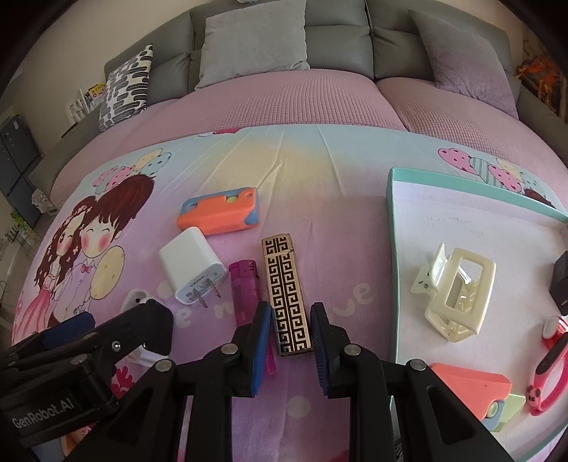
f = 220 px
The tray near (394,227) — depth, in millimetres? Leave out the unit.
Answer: 120
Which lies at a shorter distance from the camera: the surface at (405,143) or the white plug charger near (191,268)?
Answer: white plug charger near (191,268)
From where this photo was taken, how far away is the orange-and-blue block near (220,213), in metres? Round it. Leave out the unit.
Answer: 0.17
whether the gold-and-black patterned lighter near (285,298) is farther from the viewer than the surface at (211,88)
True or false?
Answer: false
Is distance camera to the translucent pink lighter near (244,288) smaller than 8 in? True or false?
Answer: true
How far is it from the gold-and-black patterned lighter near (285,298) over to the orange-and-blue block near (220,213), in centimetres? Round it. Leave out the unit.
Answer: 9
